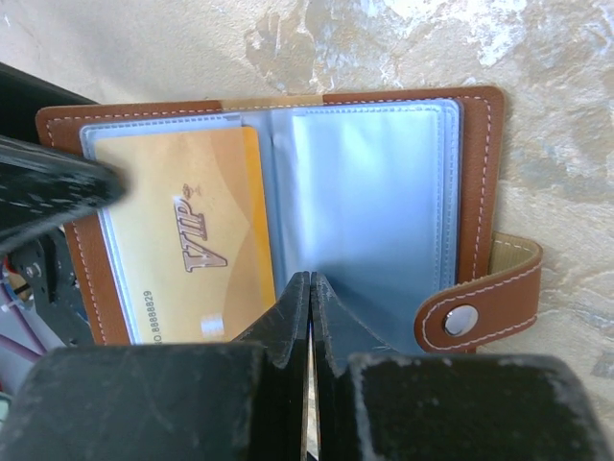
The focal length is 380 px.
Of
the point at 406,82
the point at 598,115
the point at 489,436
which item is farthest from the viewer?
the point at 406,82

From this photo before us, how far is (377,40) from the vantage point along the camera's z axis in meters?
0.12

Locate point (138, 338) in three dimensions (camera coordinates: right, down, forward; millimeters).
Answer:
(-69, 40, 146)

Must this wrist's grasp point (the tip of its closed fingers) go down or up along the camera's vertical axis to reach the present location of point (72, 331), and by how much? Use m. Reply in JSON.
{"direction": "down", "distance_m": 0.069}

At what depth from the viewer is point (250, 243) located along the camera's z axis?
141mm

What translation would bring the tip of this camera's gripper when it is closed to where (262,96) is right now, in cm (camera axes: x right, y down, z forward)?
(-1.9, -7.3, 0.0)

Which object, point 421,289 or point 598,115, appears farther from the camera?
point 421,289

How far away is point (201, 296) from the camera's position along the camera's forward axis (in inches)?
5.67

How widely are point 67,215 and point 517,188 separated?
0.14 meters

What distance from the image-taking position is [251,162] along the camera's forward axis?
13.3cm

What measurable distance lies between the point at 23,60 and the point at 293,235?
24.9 cm

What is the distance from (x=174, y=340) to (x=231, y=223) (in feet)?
0.17

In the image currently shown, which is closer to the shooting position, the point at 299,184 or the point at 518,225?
the point at 518,225

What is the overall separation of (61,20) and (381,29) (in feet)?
0.66

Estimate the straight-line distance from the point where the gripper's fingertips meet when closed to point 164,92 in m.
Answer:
0.12

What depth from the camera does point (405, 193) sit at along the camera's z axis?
0.12 meters

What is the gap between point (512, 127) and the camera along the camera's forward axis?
4.10 inches

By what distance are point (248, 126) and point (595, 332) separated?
125 millimetres

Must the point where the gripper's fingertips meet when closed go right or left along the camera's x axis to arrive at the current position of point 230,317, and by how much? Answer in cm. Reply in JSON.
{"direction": "left", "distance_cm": 3.2}

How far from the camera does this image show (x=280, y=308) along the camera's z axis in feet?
0.34

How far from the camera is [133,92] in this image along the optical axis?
19.5cm

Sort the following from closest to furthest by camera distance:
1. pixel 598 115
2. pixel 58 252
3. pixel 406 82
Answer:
pixel 598 115
pixel 406 82
pixel 58 252

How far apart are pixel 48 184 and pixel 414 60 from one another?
4.56 inches

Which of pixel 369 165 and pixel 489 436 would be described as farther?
pixel 369 165

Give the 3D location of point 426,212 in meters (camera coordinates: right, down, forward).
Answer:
(0.035, -0.007, 0.118)

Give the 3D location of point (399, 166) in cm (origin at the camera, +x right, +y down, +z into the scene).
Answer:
(2.6, -2.2, 11.7)

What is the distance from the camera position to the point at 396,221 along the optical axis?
0.403 feet
